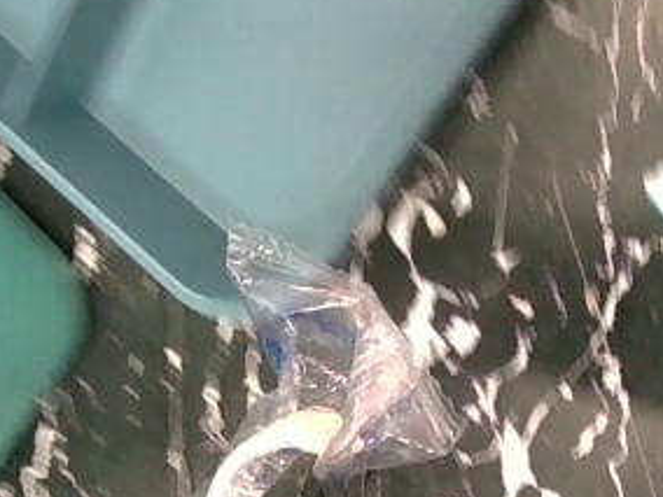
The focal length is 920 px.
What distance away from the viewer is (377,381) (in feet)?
0.537

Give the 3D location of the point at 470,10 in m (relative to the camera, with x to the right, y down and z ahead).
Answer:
(0.027, -0.046, 0.185)

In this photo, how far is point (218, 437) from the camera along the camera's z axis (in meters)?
0.238

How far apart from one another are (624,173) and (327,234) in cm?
6.5

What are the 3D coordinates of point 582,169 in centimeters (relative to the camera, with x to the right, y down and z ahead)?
(5.1, -1.6, 18.5)

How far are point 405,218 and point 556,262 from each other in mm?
35

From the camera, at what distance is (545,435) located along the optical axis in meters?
0.199

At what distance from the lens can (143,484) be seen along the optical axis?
25.2 cm

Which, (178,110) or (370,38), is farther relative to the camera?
(178,110)

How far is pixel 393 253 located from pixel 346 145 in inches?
1.00

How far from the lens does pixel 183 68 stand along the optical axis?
0.218 metres

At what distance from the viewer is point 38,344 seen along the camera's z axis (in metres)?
0.229

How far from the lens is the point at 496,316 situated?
199mm

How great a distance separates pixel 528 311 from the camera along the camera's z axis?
7.69 inches

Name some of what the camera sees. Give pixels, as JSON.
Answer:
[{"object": "clear plastic packet", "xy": [342, 369]}]

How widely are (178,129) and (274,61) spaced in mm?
30
